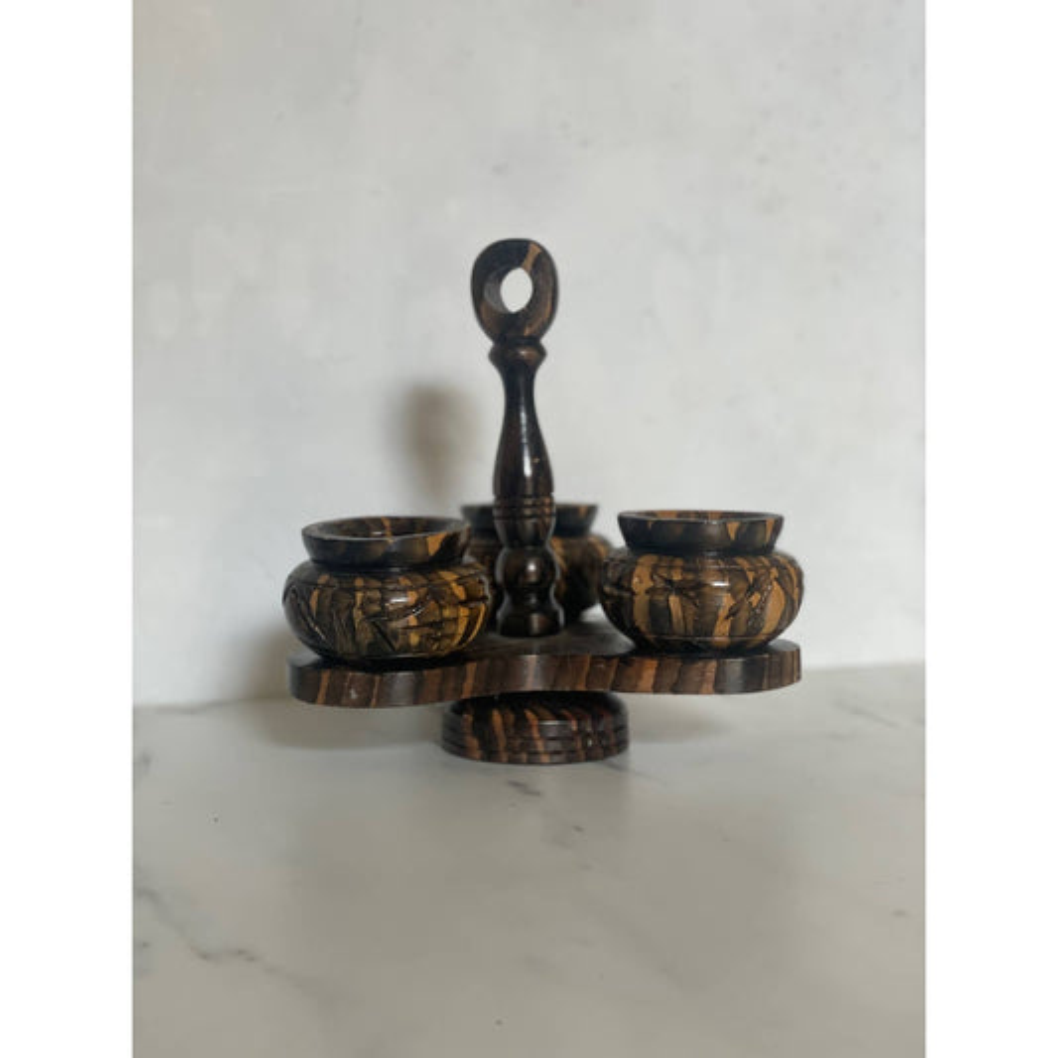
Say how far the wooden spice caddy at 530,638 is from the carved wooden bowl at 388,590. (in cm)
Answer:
9.5cm.
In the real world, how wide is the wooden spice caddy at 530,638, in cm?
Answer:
21.1cm.
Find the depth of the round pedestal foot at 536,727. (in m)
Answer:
0.777m.
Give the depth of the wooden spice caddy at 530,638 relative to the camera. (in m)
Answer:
0.798m.
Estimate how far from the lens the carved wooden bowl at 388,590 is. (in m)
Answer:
0.725m.
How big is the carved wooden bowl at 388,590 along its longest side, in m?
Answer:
0.080m.
